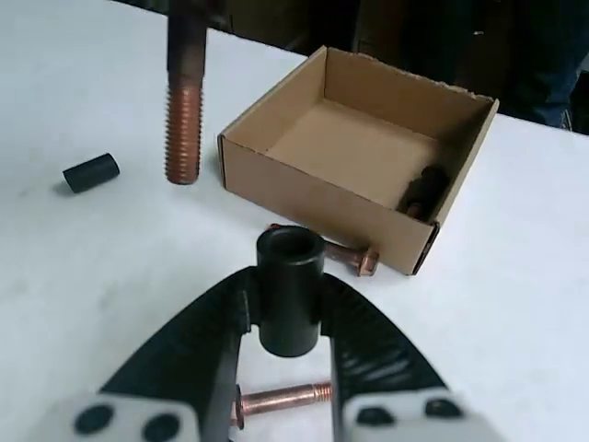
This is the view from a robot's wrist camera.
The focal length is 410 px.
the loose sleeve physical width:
1.8 centimetres
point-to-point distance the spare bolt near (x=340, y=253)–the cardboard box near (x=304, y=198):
4.3 centimetres
